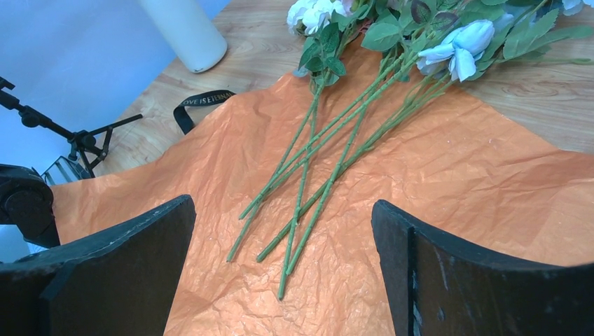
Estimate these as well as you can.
Using depth, how far is the point at [87, 15] from the point at [183, 108]? The distance is about 0.314 m.
Find the depth of the point at [520, 236]. I'd say 0.215 m.
How far from the camera would you say the point at [87, 15] is? Estimated at 0.620 m.
Distance, the point at [337, 141] to the point at [520, 236]? Straight line: 0.206 m.
Guess how far the point at [227, 274] is from the lens. About 0.329 m.
